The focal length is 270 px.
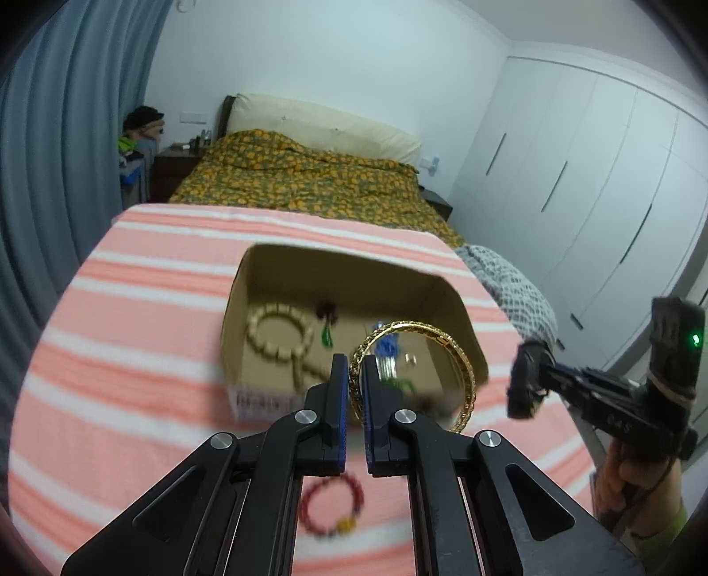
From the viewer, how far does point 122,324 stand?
0.265m

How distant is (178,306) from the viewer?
0.325 metres

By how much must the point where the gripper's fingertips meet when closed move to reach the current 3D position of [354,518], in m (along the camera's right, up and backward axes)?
(0.003, -0.184, -0.069)

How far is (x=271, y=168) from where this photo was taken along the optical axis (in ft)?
5.497

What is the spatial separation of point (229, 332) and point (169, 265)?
235 millimetres

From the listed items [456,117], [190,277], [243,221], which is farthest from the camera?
[456,117]

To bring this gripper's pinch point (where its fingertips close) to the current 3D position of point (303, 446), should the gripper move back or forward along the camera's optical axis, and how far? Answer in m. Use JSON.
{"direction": "back", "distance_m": 0.061}

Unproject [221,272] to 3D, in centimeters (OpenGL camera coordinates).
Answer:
(-21.0, 3.3, -40.5)

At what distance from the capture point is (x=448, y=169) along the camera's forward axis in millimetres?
2585

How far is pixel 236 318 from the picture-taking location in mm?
284

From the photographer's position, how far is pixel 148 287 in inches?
12.85

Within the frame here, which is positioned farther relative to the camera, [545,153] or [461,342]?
[545,153]

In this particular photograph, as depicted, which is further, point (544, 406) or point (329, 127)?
point (329, 127)

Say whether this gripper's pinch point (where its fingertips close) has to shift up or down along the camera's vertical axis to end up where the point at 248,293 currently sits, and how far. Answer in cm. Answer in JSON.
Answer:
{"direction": "up", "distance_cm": 3.5}

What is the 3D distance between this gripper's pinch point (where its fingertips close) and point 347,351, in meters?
0.237

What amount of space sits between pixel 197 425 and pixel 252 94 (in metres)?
2.264

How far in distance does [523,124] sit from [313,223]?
95.89 inches

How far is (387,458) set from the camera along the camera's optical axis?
66 millimetres

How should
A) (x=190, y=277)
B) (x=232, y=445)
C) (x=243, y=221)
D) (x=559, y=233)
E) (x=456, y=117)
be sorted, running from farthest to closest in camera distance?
(x=456, y=117) > (x=559, y=233) > (x=243, y=221) > (x=190, y=277) > (x=232, y=445)

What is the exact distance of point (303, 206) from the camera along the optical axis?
1388mm

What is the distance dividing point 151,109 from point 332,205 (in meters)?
1.801

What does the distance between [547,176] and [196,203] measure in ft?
7.939

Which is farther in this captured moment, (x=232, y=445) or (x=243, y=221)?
(x=243, y=221)

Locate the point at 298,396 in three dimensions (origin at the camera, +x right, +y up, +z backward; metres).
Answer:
(-0.044, -0.086, -0.214)

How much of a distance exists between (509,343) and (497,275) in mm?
533

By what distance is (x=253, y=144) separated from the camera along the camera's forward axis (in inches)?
63.94

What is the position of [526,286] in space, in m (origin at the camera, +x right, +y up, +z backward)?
(0.676, 0.027, -0.902)
